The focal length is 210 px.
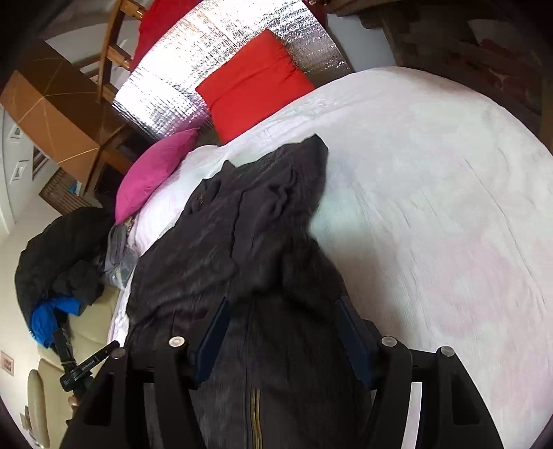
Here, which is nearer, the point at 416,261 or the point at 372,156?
the point at 416,261

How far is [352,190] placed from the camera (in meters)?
0.226

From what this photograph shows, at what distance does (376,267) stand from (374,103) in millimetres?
308

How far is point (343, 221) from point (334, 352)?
0.133 m

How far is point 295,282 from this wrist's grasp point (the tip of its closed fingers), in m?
0.037

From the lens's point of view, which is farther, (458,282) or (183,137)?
(183,137)

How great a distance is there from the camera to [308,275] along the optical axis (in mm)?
163

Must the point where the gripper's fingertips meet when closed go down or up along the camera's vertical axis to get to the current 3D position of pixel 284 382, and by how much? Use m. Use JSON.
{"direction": "down", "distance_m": 0.062}

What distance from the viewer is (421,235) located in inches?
5.99

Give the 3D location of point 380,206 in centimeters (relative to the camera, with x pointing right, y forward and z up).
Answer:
(10.1, 19.3, 3.4)

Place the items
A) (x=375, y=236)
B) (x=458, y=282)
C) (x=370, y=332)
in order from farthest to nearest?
(x=375, y=236), (x=458, y=282), (x=370, y=332)

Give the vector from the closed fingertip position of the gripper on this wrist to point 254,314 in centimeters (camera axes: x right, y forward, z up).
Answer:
(-2.2, 3.8, -2.5)

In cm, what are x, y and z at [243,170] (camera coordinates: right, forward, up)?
(-6.8, 37.3, 13.0)

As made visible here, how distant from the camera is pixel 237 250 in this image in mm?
213

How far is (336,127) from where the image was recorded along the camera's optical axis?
0.314 m

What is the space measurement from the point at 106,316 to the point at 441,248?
1.028 metres

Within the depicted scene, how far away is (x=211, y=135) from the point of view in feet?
2.893

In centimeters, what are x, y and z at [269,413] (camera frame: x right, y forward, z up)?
(-0.7, 11.3, -12.3)

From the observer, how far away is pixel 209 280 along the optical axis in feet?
0.747

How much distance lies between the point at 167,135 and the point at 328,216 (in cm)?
105.2

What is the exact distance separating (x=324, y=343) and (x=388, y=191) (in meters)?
0.160

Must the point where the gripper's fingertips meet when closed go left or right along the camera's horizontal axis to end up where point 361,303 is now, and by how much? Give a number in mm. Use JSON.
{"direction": "right", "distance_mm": 65}

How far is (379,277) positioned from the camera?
0.160 metres

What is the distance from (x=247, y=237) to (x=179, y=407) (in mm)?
179

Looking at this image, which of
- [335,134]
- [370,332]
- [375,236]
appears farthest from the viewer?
[335,134]

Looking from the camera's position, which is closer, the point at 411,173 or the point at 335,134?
the point at 411,173

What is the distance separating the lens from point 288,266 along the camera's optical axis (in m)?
0.171
